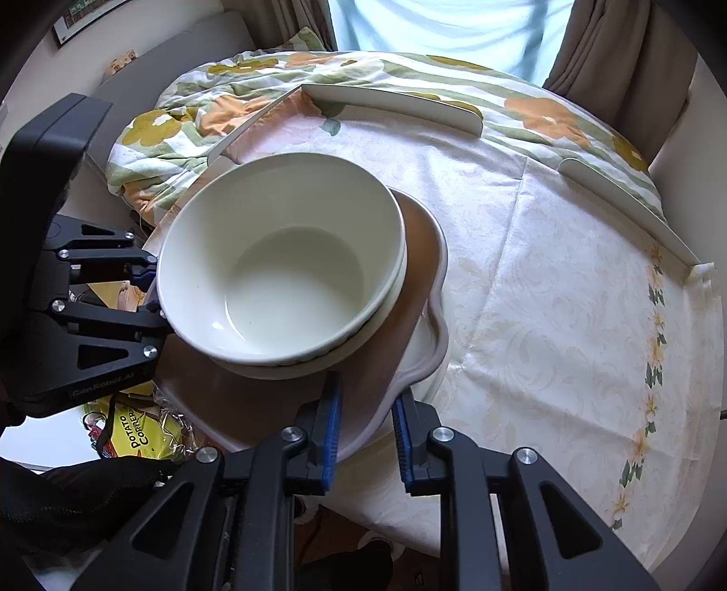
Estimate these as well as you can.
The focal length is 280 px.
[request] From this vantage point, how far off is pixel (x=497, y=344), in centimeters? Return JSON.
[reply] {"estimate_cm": 18}
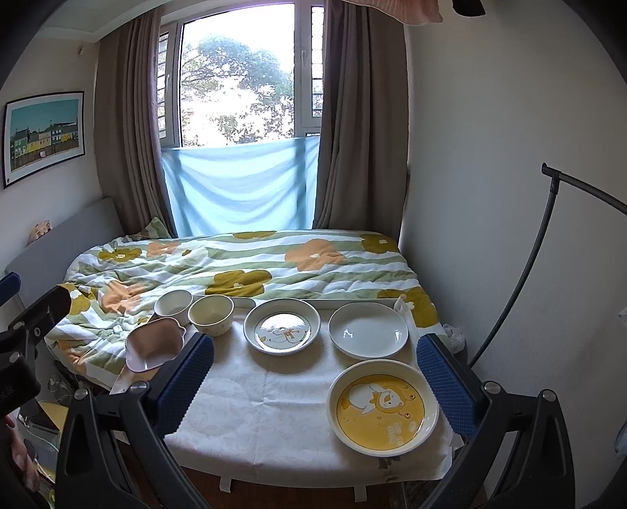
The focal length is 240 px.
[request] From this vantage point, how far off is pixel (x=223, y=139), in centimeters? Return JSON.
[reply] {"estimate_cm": 141}
